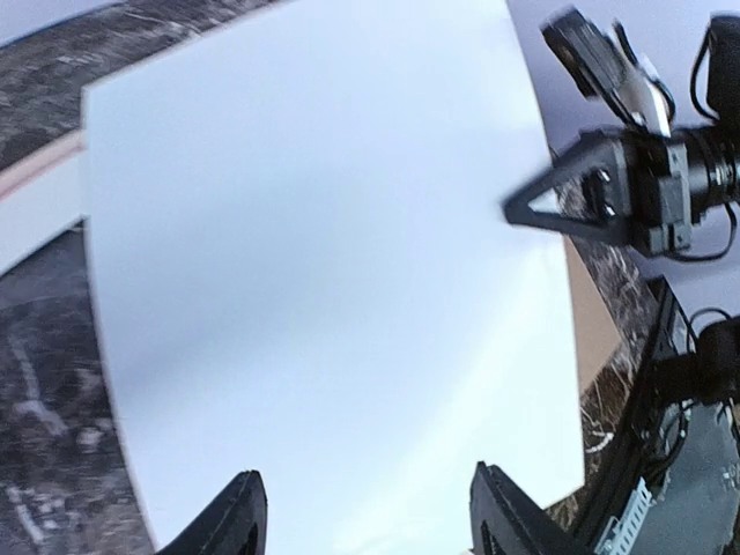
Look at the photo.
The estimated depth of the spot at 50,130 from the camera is 23.3 cm.
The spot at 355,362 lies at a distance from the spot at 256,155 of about 14.1 cm.
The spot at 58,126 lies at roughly 23.7 cm from the camera.
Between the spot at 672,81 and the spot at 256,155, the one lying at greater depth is the spot at 672,81.
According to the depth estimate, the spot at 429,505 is 23.0 cm from the camera.
